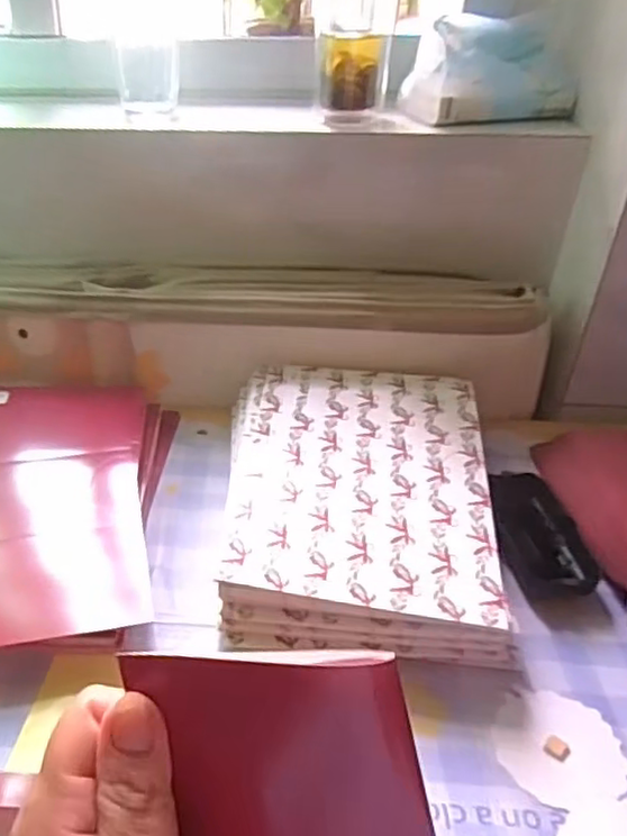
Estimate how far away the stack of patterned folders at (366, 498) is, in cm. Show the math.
Endpoints: (222, 528), (496, 528)
Physical size ~ 20.6 cm
Size in the image = 496 - 222 = 274 px
Focal length ~ 720 px
Depth = focal length * physical size / size in the image = 720 * 20.6 / 274 = 54.1 cm
